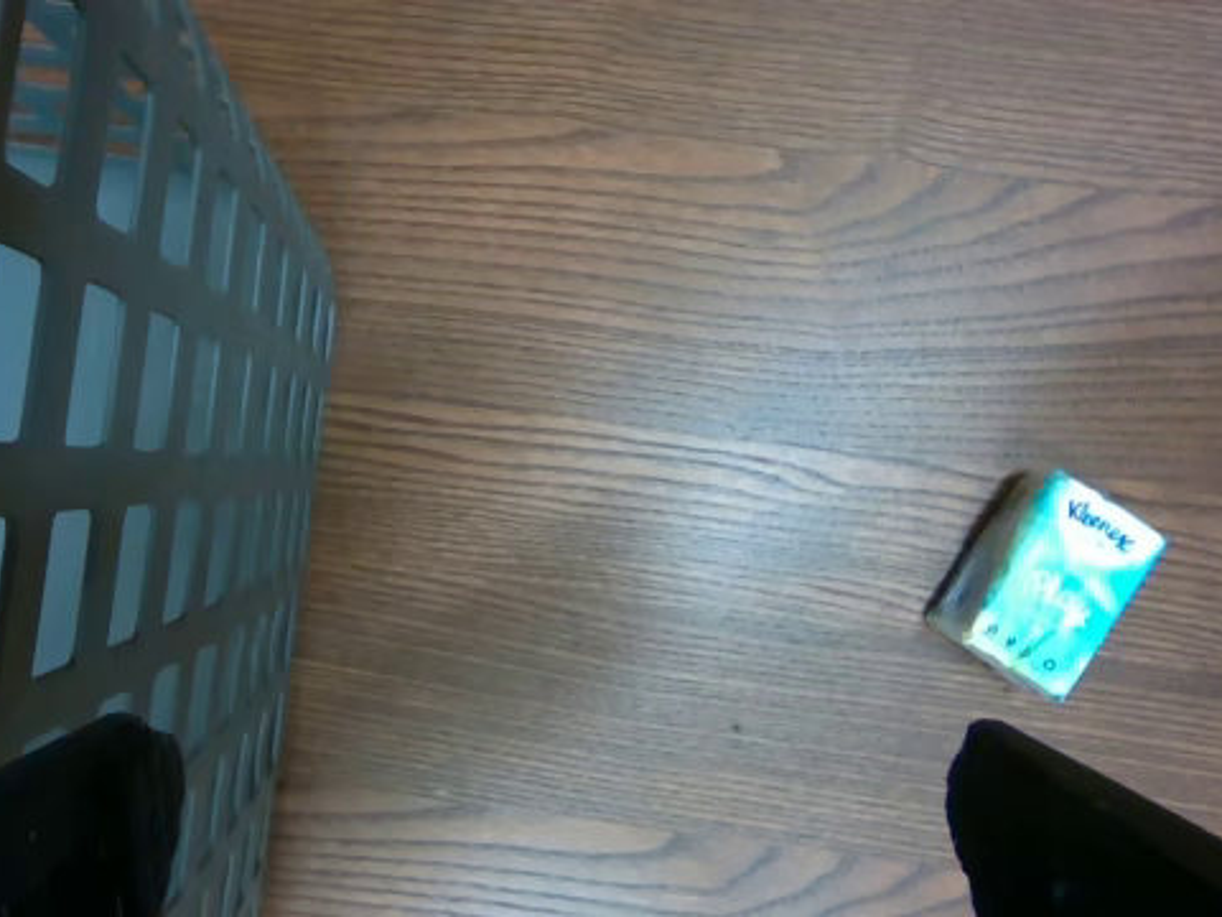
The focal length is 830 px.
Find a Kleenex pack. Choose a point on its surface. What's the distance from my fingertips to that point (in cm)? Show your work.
Where the fingertips would meet: pixel (549, 753), depth ≈ 9.5 cm
Kleenex pack: pixel (1050, 574), depth ≈ 30.6 cm
Forward = object depth − fingertip depth = 30.6 − 9.5 = 21.1 cm
Right of the fingertips ≈ 18.5 cm
Down from the fingertips ≈ 0.9 cm
Total distance = √(forward² + right² + down²) = √(21.1² + 18.5² + 0.9²) = 28.1 cm
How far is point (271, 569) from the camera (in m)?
0.268
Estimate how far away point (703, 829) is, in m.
0.336
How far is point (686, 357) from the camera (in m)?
0.341
